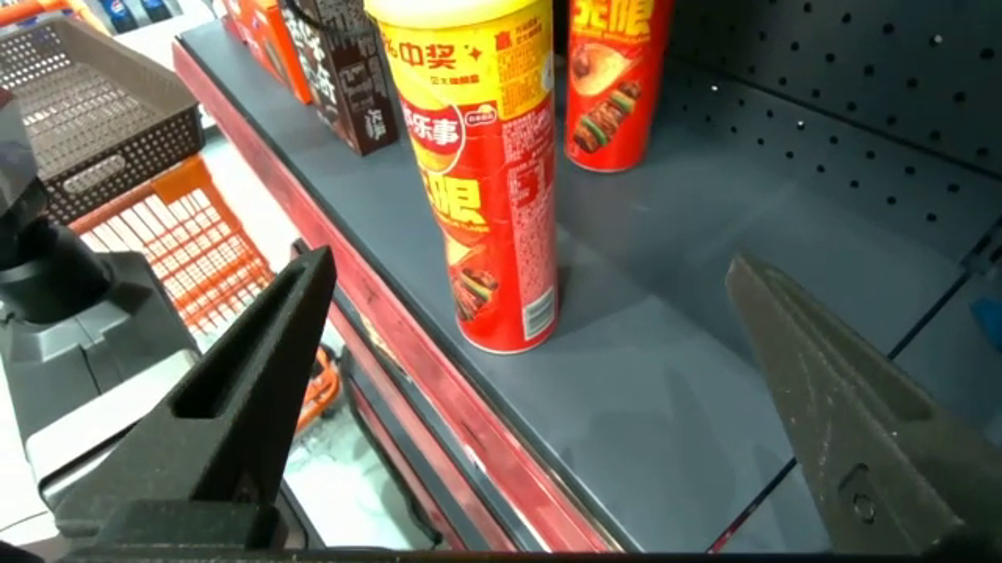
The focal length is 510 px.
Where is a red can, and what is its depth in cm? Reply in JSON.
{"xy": [617, 46], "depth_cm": 35.1}
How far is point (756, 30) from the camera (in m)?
0.37
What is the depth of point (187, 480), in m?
0.07
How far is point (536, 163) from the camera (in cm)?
23.4
